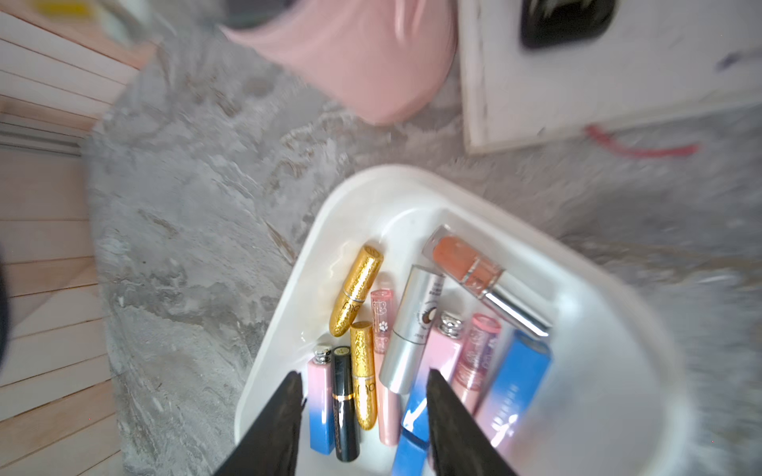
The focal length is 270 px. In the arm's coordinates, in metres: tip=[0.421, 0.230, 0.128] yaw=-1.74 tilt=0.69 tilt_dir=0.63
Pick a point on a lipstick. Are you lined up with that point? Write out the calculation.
Lipstick: pixel (456, 256)
Spot straight below the gripper: (438, 317)
Error right in the image ≈ 0.012 m
Error up in the image ≈ 0.039 m
Image right, in the arm's axes = (cos(yaw), sin(yaw)) = (cos(-1.74), sin(-1.74)) = (-0.168, -0.986)
Image up, in the arm's axes = (-sin(yaw), cos(yaw)) = (0.986, -0.168)
Move = error right × image right + error up × image up = 0.012 × (-0.168, -0.986) + 0.039 × (0.986, -0.168) = (0.036, -0.018) m
Goal = tip + move = (0.421, 0.230) + (0.036, -0.018) = (0.457, 0.212) m
Length of the move = √(0.036² + (-0.018)²) = 0.040 m
Lined up (within 0.02 m)? 0.040 ≥ 0.02, so no
